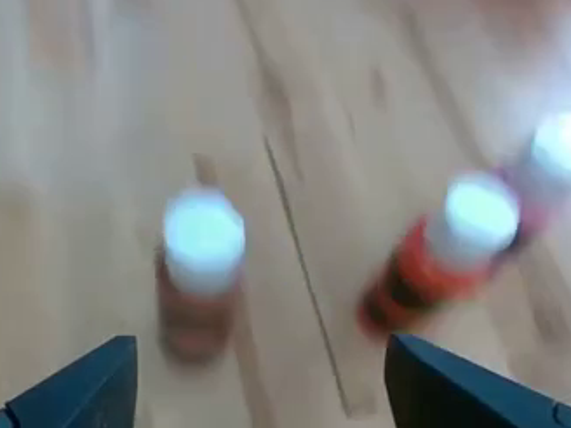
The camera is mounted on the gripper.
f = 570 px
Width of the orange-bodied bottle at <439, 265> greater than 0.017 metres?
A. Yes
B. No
A
